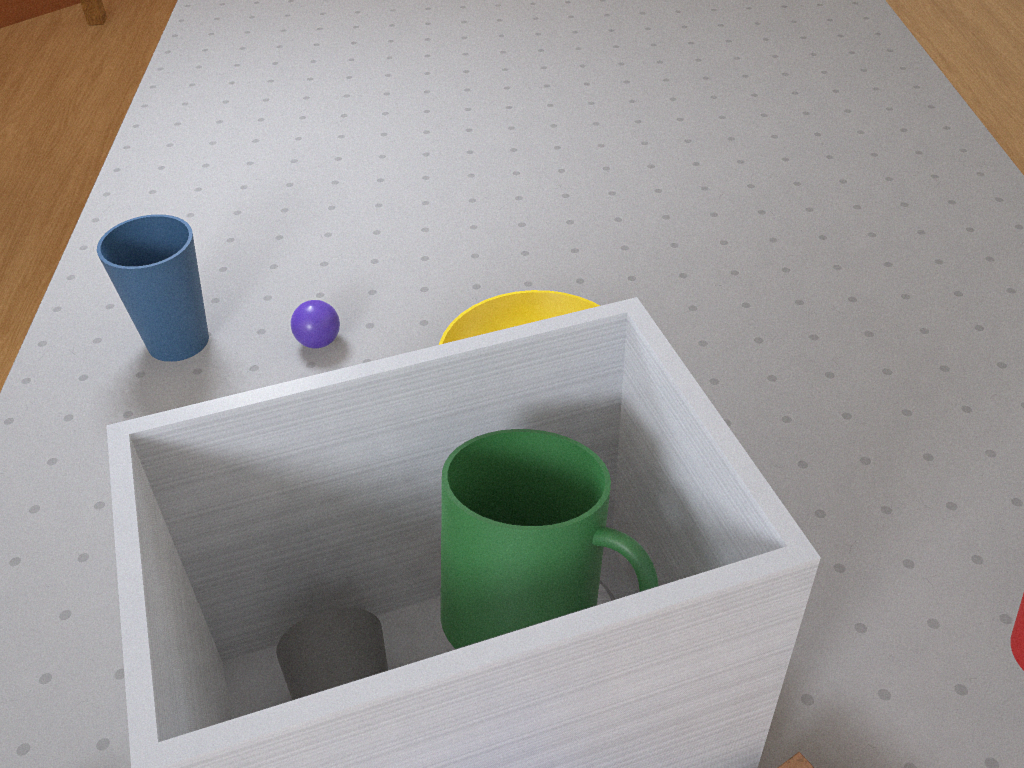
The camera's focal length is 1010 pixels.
The ball at (315, 324) sits deeper in the scene than the mug at (524, 560), by 14.7 inches.
distance from the ball at (315, 324) to the cup at (160, 285) is roughly 5.1 inches
From where the picture was taken, the spot at pixel (383, 525) is about 25.0 inches away.
The camera is separated from the cup at (160, 285) by 32.6 inches.
